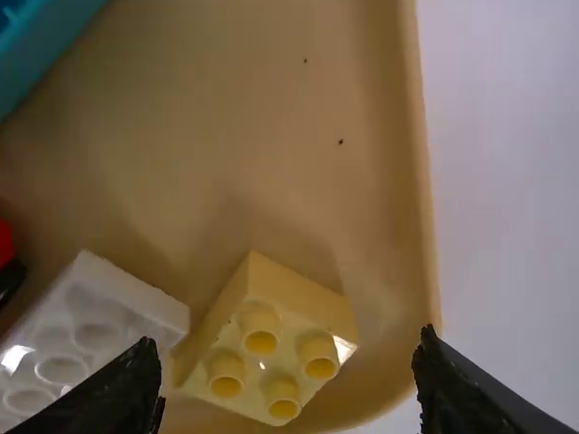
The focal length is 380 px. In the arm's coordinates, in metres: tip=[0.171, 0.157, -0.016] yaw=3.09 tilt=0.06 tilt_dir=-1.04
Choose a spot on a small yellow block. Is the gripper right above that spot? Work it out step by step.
Small yellow block: at (288, 343)
Spot straight below the gripper: (282, 358)
Error right in the image: about 0.002 m
Error up in the image: about 0.005 m
Image right, in the arm's axes = (cos(yaw), sin(yaw)) = (cos(3.09), sin(3.09)) = (-0.999, 0.052)
Image up, in the arm's axes = (-sin(yaw), cos(yaw)) = (-0.052, -0.999)
Move = error right * image right + error up * image up = 0.002 * (-0.999, 0.052) + 0.005 * (-0.052, -0.999) = (-0.002, -0.005) m
Goal = tip + move = (0.171, 0.157) + (-0.002, -0.005) = (0.169, 0.152) m
Length of the move = sqrt((-0.002)^2 + (-0.005)^2) = 0.005 m
Lined up (within 0.02 m)? 0.005 < 0.02, so yes
